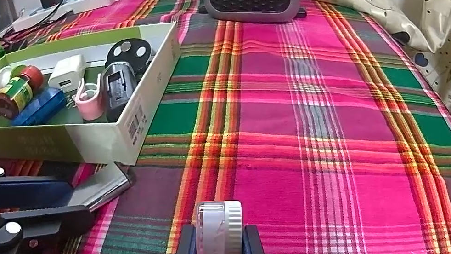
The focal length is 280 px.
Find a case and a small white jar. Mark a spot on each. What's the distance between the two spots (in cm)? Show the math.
Case: at (100, 186), depth ≈ 15.6 cm
Small white jar: at (220, 231), depth ≈ 11.0 cm
Offset in the image plane ≈ 7.1 cm
Depth offset = 15.6 − 11.0 = 4.6 cm
Straight-line distance = √(offset in the image plane² + depth offset²) = √(7.1² + 4.6²) = 8.5 cm
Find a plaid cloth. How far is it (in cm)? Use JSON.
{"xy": [310, 129], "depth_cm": 18.3}
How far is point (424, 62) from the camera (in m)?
0.500
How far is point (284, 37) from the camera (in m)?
0.282
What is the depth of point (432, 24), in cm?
33.5
